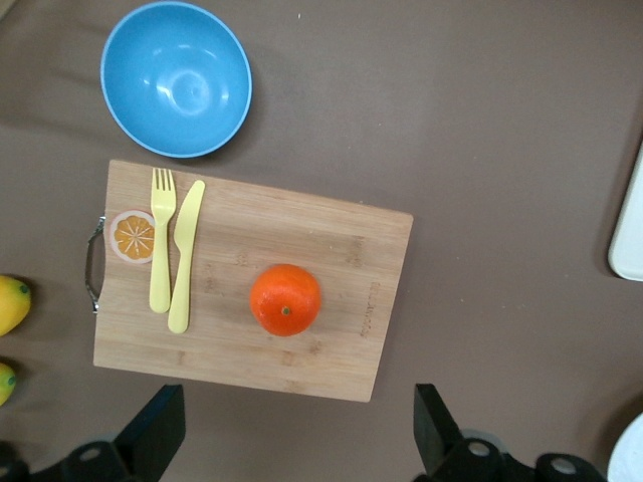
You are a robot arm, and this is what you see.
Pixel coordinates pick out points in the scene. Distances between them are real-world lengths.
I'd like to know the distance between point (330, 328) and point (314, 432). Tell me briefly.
Straight line: 14.8 centimetres.

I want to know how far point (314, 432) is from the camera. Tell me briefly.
Roughly 49.5 centimetres from the viewpoint.

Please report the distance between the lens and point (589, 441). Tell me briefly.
That's 53.2 centimetres.

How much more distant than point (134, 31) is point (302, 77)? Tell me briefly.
About 6.2 centimetres.

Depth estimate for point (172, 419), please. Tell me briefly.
About 13.9 centimetres from the camera.

